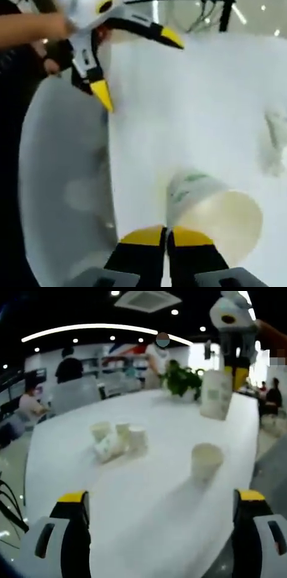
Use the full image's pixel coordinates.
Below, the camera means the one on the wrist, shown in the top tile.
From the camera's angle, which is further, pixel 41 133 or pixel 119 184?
pixel 119 184

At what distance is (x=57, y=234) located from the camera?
264 mm

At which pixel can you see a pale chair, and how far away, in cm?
[64, 187], 29.9 cm

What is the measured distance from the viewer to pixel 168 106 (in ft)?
1.264

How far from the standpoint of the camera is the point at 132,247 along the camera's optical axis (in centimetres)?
8.1

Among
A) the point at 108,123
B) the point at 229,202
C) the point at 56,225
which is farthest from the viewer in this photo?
the point at 108,123

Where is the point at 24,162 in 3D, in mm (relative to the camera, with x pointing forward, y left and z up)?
(243, 196, -29)

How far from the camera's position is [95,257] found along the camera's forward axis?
325 mm

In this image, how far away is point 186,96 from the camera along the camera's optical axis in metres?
0.386

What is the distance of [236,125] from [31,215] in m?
0.433

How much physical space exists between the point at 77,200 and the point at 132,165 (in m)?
0.133

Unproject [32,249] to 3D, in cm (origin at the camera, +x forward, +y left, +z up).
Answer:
(21.3, 19.1, -17.1)

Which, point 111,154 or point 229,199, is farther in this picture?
point 111,154

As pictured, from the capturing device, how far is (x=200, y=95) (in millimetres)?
383

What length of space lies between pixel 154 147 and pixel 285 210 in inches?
12.90

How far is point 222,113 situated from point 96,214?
1.159 feet

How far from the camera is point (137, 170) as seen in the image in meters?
0.356

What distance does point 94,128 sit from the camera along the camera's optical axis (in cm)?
38.5
